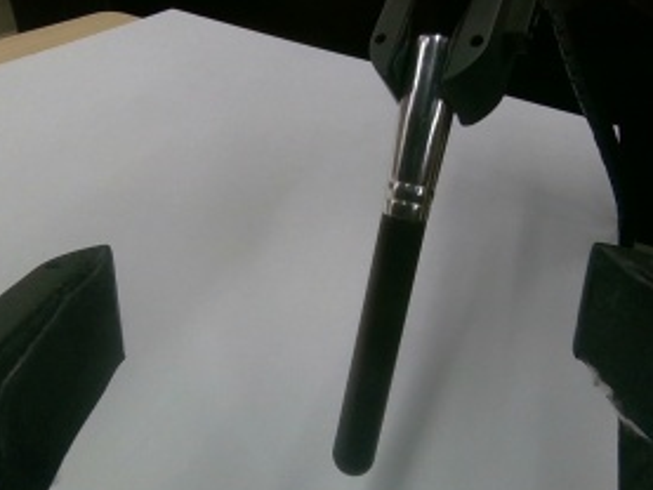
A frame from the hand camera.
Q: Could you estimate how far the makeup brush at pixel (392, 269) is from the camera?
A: About 0.131 meters
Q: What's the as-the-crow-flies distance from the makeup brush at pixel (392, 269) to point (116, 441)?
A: About 0.126 meters
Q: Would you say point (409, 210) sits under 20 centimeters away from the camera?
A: Yes
